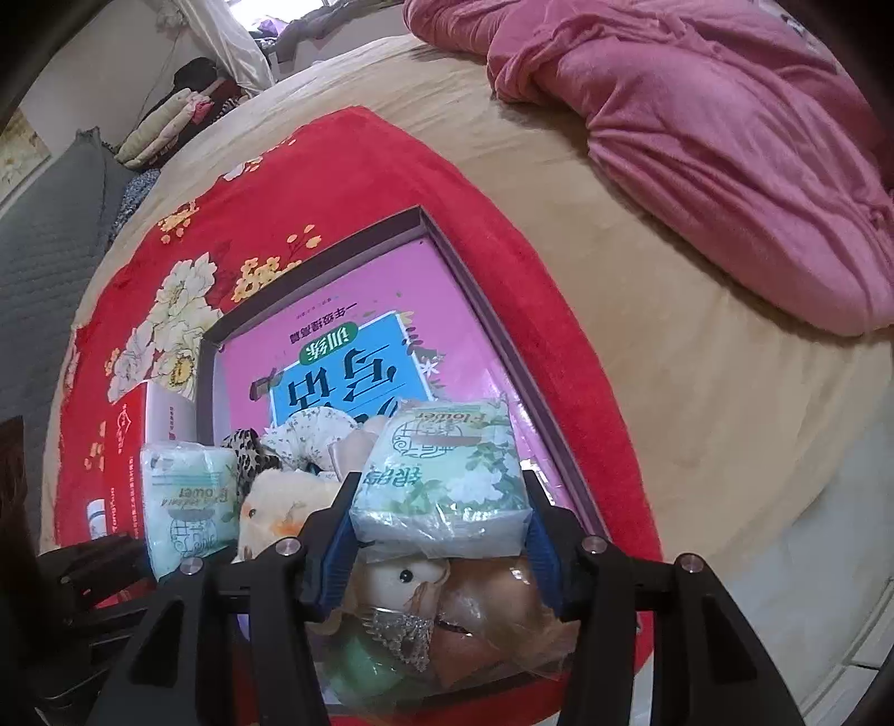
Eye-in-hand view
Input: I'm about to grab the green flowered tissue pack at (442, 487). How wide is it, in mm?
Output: Around 53 mm, I'd say.
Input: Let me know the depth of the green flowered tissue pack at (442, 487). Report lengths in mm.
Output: It's 104 mm away.
